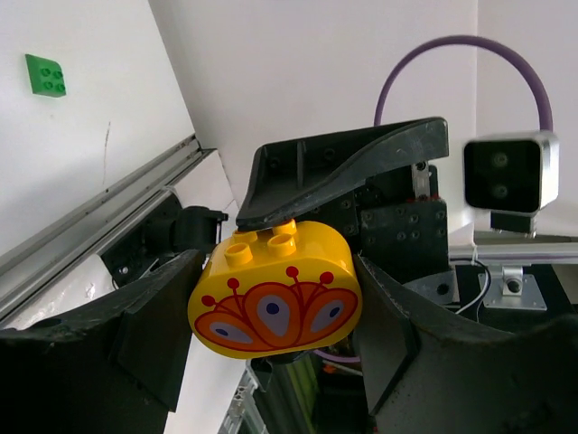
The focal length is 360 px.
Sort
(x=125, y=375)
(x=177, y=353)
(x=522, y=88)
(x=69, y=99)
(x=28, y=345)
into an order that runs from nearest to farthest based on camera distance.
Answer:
1. (x=28, y=345)
2. (x=125, y=375)
3. (x=177, y=353)
4. (x=69, y=99)
5. (x=522, y=88)

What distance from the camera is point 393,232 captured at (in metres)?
0.21

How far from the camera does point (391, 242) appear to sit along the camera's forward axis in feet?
0.69

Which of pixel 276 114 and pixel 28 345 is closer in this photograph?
pixel 28 345

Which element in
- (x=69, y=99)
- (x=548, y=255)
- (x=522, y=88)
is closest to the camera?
(x=69, y=99)

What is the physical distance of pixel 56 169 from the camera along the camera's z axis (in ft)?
1.52

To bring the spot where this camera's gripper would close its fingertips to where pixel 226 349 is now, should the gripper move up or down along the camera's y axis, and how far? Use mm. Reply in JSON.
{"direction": "down", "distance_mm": 32}

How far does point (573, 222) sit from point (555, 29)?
362 millimetres

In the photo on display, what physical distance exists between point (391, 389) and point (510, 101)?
2.197 ft

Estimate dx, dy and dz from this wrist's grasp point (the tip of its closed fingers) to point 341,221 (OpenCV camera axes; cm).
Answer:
(3.7, -1.6, 5.9)

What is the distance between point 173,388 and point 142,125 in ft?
1.93

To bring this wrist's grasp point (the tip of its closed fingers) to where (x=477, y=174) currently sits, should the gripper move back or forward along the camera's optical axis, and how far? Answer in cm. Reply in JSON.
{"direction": "forward", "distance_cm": 6.1}

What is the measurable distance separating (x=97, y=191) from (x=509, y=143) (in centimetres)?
52.2

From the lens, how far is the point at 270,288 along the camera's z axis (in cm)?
12.0

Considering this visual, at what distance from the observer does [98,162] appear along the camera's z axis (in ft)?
1.73

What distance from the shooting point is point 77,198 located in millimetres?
490

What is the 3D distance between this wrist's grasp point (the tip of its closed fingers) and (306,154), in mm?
71

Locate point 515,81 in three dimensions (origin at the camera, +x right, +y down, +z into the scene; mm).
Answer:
(376, -230, 583)

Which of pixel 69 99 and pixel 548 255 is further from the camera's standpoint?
pixel 548 255

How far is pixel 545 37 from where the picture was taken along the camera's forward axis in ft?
1.78

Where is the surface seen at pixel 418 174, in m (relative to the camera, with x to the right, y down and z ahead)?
(0.075, -0.027, 0.204)

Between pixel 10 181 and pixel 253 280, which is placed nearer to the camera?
pixel 253 280

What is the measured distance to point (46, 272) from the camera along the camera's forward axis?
44.9cm

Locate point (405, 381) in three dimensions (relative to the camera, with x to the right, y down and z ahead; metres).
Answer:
(0.026, 0.036, 0.079)

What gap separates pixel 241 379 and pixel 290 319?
847mm

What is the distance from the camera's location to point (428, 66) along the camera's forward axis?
1.992ft
